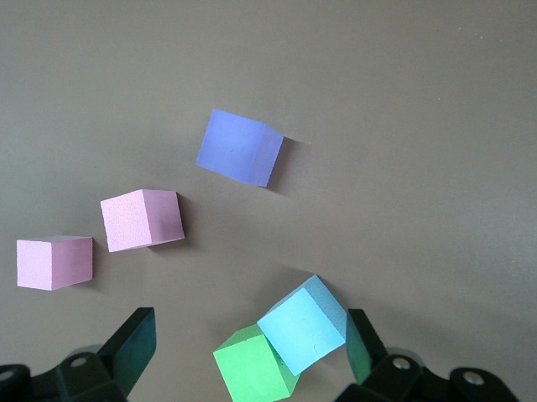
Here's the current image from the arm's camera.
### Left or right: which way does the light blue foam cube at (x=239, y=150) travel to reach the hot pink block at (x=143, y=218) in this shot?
left

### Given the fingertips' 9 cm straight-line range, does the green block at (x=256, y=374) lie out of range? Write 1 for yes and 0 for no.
1

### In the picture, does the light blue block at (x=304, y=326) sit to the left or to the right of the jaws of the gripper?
right

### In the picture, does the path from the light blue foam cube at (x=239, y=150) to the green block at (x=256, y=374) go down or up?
down

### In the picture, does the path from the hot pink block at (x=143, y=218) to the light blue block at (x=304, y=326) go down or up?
down

